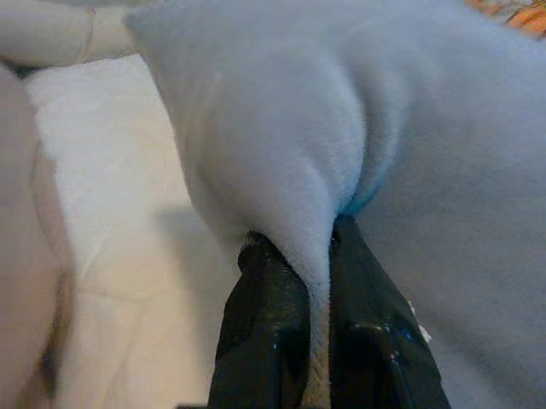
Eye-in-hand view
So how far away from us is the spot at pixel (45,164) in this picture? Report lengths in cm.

~52.6 cm.

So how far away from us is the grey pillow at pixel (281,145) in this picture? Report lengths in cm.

~8.0 cm.

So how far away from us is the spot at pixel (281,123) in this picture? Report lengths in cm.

~8.3 cm.

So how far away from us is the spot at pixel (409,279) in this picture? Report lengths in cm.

~9.7 cm.

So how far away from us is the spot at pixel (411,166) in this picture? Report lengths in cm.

~9.8 cm.

